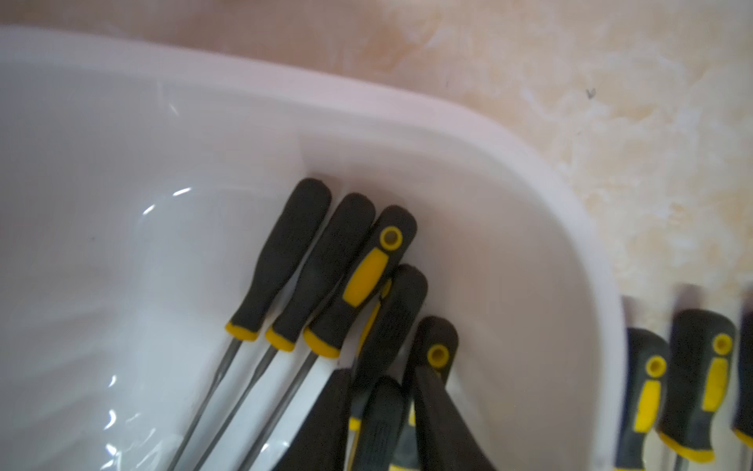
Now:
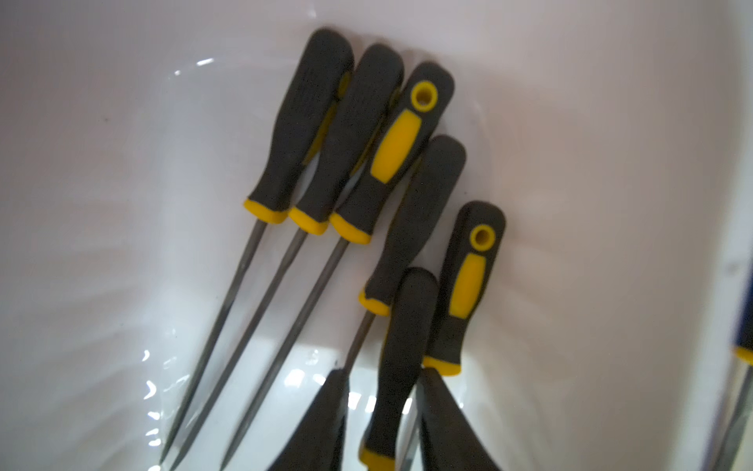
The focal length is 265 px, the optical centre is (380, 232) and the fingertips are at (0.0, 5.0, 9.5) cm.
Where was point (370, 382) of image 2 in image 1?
out of view
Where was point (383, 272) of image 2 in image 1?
[355, 392]
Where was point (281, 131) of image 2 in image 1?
[263, 265]
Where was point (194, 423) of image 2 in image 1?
out of view
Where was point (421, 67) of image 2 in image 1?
[389, 210]
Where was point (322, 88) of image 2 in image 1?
[305, 231]
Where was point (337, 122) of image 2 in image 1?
[316, 258]
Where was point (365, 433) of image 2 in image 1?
out of view
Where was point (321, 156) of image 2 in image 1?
[298, 283]
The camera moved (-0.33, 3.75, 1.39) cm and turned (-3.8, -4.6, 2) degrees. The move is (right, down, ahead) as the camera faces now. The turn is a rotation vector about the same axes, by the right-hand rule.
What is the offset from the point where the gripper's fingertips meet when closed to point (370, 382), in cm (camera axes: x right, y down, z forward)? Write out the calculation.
Same point in image 1: out of view, so can't triangulate
Depth by eye ≈ 11.6 cm
Right of the camera ≈ -0.4 cm
Down from the camera ≈ 6.2 cm
From the fingertips = (right, down, depth) − fingertips = (-0.4, 6.2, 11.6) − (0.0, 5.0, 9.5) = (-0.4, 1.2, 2.1) cm
Would the fingertips close on that exact spot? no
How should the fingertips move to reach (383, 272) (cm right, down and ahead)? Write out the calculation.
Same point in image 1: (355, 392)
Lens distortion: small, but non-square pixels can throw off triangulation
Depth by eye ≈ 9.6 cm
Right of the camera = (x − centre x) × depth / focal length = (383 − 380) × 9.6 / 265 = 0.1 cm
Down from the camera = (y − centre y) × depth / focal length = (272 − 232) × 9.6 / 265 = 1.4 cm
From the fingertips = (right, down, depth) − fingertips = (0.1, 1.4, 9.6) − (0.0, 5.0, 9.5) = (0.1, -3.6, 0.1) cm
Would the fingertips close on that exact spot? no
